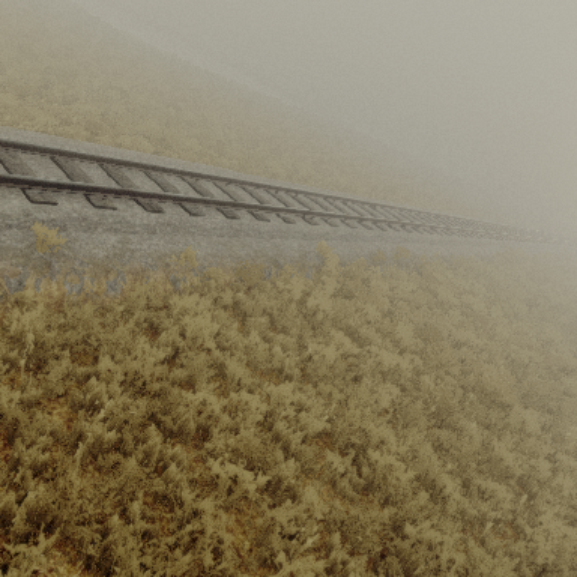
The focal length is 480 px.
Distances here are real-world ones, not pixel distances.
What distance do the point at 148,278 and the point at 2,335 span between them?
235 cm

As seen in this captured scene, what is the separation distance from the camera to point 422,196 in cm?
3093

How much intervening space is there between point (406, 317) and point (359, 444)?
5.48 meters

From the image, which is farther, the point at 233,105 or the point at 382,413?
the point at 233,105

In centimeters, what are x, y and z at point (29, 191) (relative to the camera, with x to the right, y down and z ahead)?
(-420, -160, 764)

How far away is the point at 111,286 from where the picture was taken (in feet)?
24.0

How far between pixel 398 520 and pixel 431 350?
533 centimetres

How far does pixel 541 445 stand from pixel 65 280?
8463mm

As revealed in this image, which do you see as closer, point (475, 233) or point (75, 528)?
point (75, 528)

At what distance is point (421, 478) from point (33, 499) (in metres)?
4.69

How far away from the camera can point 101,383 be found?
5545 millimetres

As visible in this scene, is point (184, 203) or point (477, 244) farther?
point (477, 244)

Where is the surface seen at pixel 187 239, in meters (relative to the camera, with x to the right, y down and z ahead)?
(-1.98, -1.00, 9.32)

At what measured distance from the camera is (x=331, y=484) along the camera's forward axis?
21.2 ft

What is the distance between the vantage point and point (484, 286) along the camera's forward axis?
17.8m

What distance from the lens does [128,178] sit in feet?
33.1

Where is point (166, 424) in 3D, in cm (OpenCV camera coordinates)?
(-141, 152, 575)

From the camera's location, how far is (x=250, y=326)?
8374mm

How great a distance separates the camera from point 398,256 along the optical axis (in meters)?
15.0

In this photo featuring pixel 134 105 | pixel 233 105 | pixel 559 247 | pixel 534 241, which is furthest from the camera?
pixel 559 247

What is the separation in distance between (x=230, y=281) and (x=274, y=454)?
420cm

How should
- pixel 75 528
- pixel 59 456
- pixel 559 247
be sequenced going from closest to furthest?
pixel 75 528 < pixel 59 456 < pixel 559 247

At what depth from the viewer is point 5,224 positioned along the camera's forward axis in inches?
271
